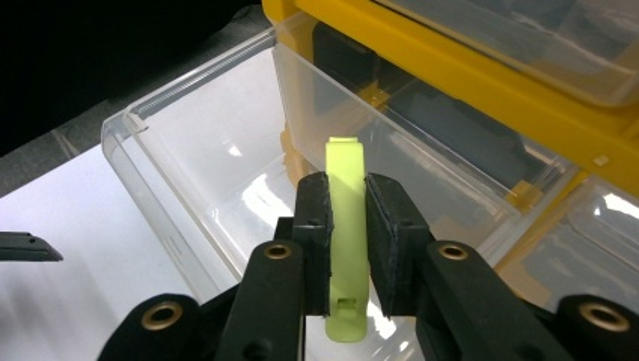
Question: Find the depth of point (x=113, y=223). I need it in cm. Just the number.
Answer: 31.8

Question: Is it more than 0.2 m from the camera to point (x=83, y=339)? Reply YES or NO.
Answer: YES

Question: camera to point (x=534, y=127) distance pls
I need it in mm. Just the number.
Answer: 89

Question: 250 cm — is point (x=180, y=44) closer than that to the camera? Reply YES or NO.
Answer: YES

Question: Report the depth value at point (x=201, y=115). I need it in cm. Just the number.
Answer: 15.4

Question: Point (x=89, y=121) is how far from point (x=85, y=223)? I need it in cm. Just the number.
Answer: 115.8

